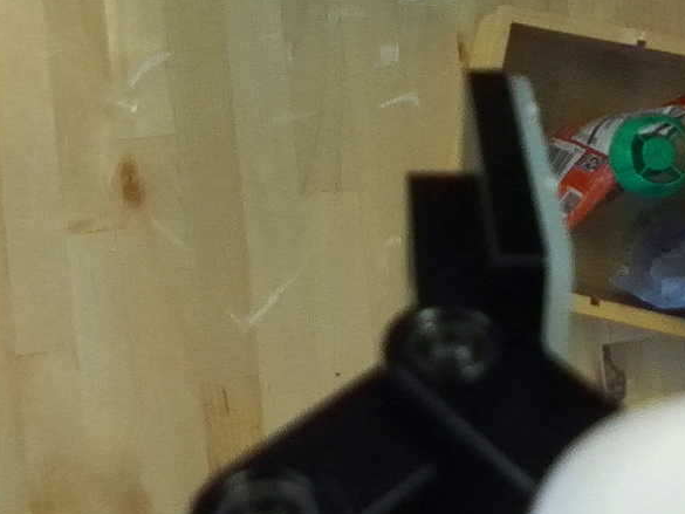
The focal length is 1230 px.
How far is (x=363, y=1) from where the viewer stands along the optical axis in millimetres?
589

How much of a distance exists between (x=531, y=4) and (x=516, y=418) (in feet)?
1.682

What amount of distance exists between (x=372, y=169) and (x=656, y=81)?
0.481 feet

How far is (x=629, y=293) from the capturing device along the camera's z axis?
59.5cm

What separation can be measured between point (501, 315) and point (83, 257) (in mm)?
495

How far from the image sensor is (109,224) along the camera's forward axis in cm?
59.5

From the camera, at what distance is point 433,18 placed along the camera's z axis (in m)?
0.592

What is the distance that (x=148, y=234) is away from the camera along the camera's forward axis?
0.596m

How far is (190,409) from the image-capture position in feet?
1.992

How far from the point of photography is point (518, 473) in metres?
0.103

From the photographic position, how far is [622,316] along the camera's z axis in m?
0.572

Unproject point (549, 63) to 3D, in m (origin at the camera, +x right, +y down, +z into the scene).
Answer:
(0.101, -0.095, 0.592)

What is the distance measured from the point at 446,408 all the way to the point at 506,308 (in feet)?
0.054

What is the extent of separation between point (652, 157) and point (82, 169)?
27.1 centimetres

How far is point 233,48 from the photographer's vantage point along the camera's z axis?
23.16 inches

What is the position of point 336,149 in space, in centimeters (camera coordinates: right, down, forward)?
(-0.3, -5.3, 59.7)

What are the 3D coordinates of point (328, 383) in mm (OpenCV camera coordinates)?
(-6, 60, 610)

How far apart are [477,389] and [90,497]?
526 millimetres
